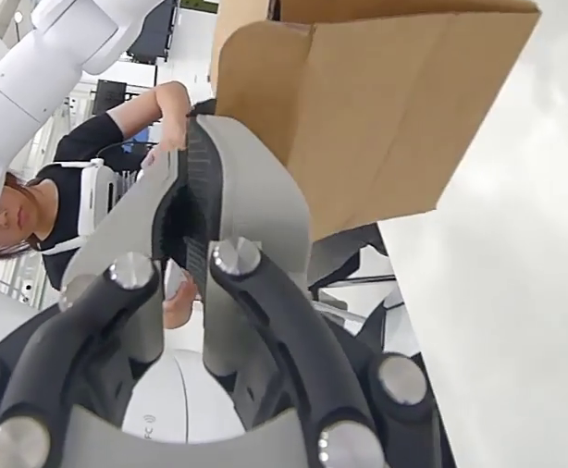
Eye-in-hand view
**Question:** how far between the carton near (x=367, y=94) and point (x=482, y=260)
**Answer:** 27.8 cm

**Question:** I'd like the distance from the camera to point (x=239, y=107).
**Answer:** 13.4 cm

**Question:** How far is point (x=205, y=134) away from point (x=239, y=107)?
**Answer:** 2.9 cm

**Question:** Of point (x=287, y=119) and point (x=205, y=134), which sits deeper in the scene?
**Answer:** point (x=287, y=119)

